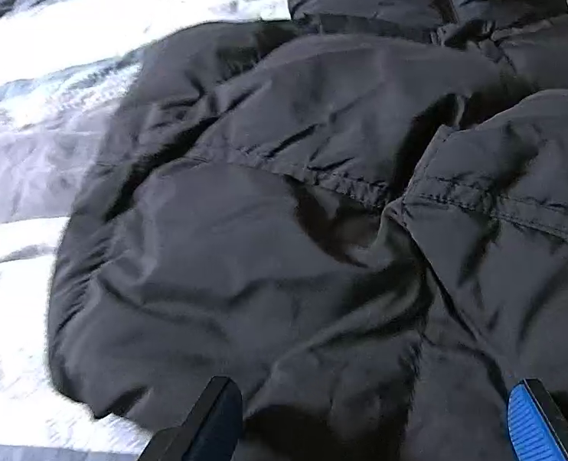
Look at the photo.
Q: is the large black puffer jacket at 366,170 behind the point at 152,121 depth-wise
True or false?
A: False.
Q: How do the point at 14,134 and the point at 527,437 compare, which is closer to the camera?
A: The point at 527,437.
Q: Which object lies further away from the lens, the point at 383,134 or the point at 489,379?
A: The point at 383,134.
Q: Where along the depth axis is the point at 132,433, counting from the camera? No need to be exact.
A: 203 mm.
Q: Report the depth value at the point at 342,336. No need to be exact.
A: 136 mm.
Q: what is distance between the large black puffer jacket at 366,170 and the point at 489,379
No need to be exact.
A: 80 mm.
